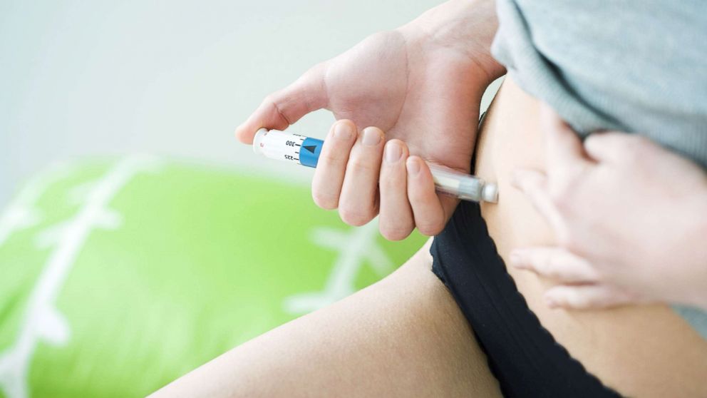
Does the insulin pen fit in 3 centimeters of space side to side? Return a boolean. true
distance camera the insulin pen
Give it in centimetres. Roughly is fine. Just the number. 58
I'm curious how long the insulin pen is. Give it in centimetres. Roughly is fine. Just the number. 14
